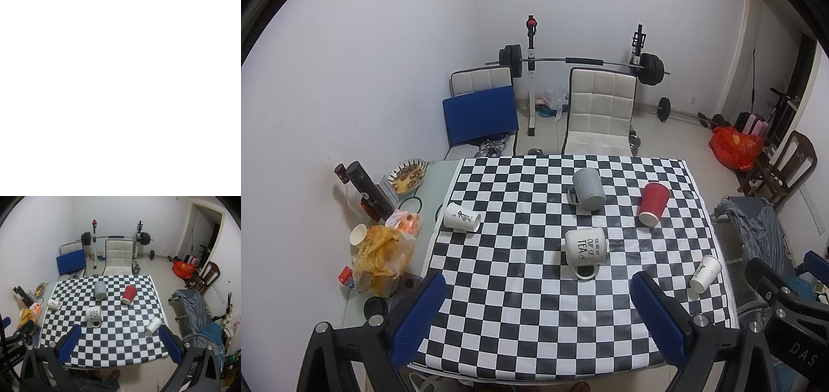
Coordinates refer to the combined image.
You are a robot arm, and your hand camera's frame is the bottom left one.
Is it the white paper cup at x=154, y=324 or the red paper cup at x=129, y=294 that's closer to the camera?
The white paper cup
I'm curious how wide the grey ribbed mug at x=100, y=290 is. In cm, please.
9.2 cm
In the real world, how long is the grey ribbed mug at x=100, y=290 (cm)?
13.1 cm
